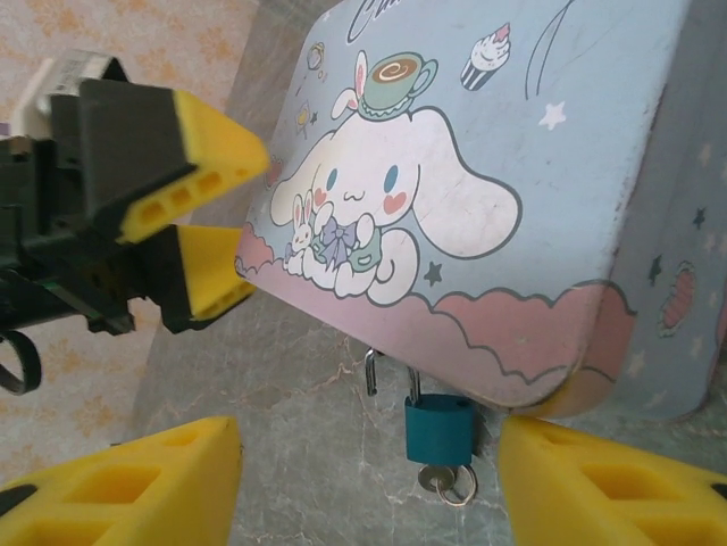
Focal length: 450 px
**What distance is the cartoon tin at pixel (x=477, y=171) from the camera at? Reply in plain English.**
The z-distance from the camera to the cartoon tin at pixel (x=477, y=171) is 10.0 cm.

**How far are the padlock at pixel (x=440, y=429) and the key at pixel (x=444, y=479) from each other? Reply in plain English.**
The real-world distance between the padlock at pixel (x=440, y=429) and the key at pixel (x=444, y=479) is approximately 3.3 cm.

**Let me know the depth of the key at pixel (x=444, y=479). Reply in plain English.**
In camera coordinates, the key at pixel (x=444, y=479) has a depth of 17.5 cm.

